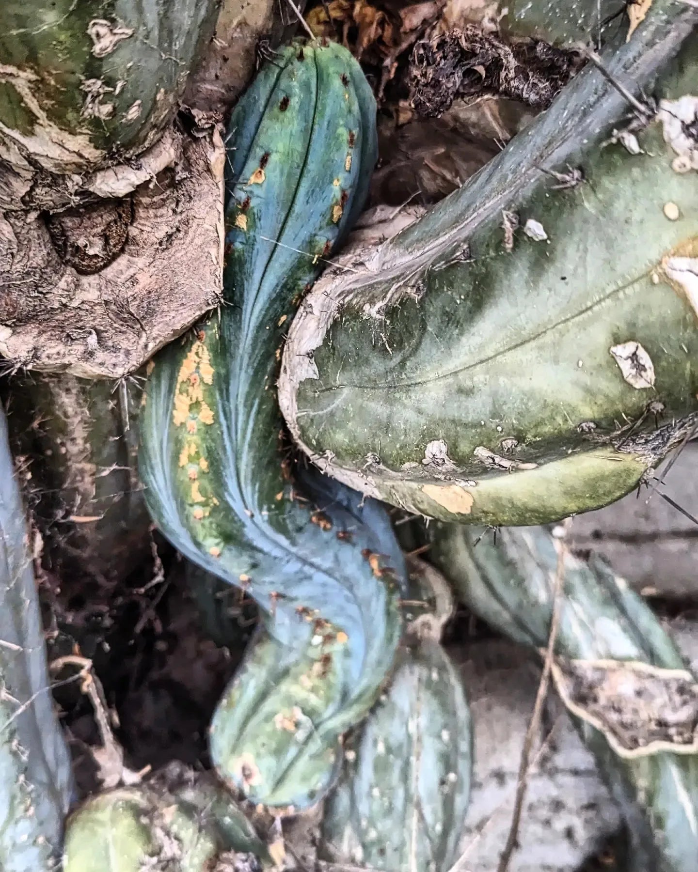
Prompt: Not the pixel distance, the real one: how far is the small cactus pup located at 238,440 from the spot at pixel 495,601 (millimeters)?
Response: About 155 mm

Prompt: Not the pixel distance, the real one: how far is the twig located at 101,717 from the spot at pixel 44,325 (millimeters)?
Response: About 190 mm

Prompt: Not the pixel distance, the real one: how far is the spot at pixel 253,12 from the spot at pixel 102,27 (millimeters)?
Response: About 88 mm

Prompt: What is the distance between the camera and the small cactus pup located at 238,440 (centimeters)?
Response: About 37.7 cm

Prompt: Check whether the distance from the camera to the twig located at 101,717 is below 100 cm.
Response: Yes

